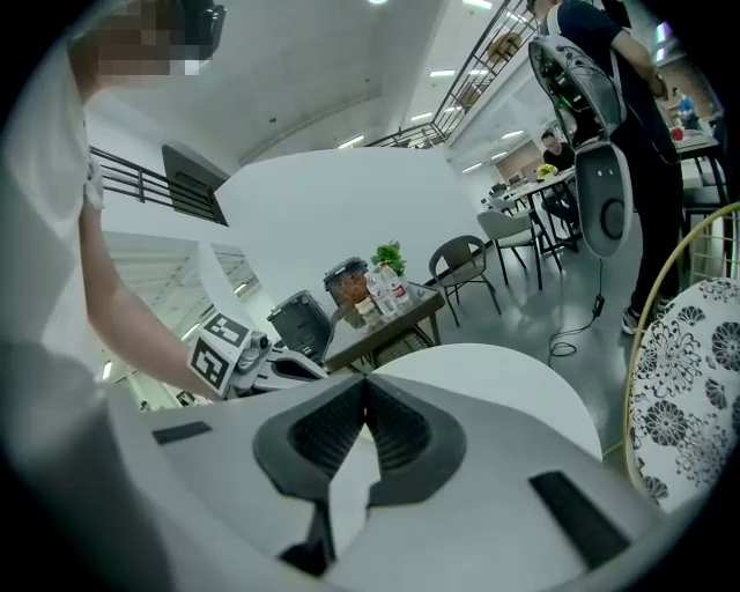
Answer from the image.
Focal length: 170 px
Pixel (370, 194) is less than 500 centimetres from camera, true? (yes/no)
Yes
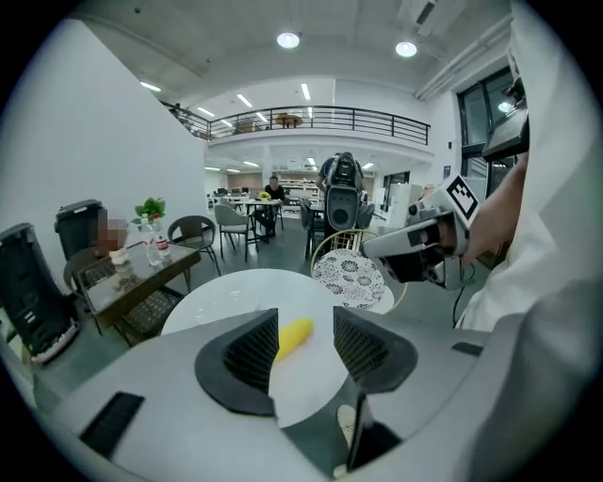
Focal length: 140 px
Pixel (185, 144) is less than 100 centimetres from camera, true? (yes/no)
No
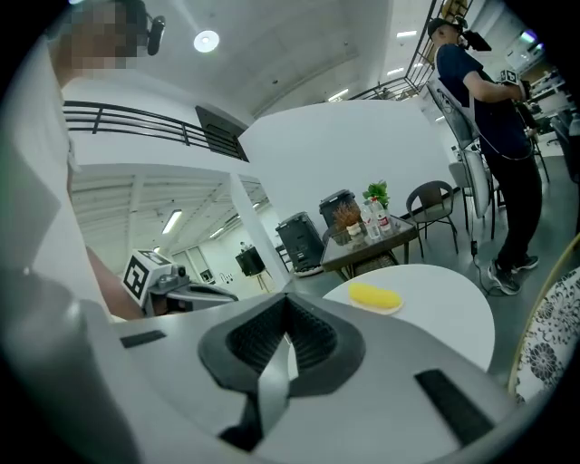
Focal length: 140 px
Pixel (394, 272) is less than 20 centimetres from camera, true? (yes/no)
No
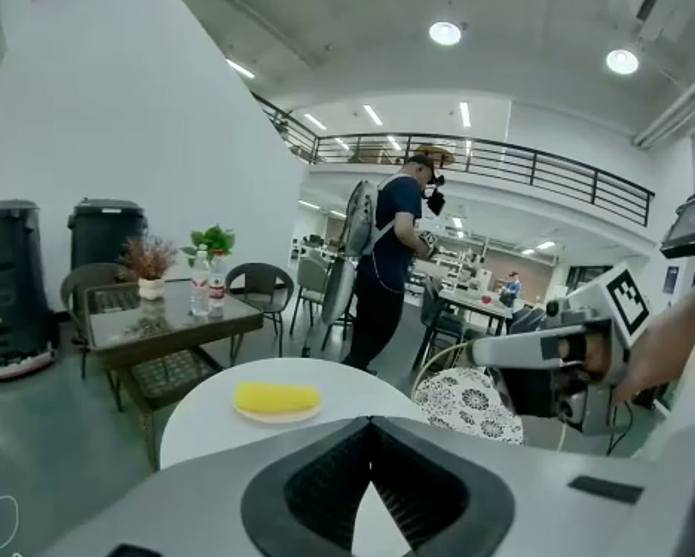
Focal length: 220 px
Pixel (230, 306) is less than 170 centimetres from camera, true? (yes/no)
Yes
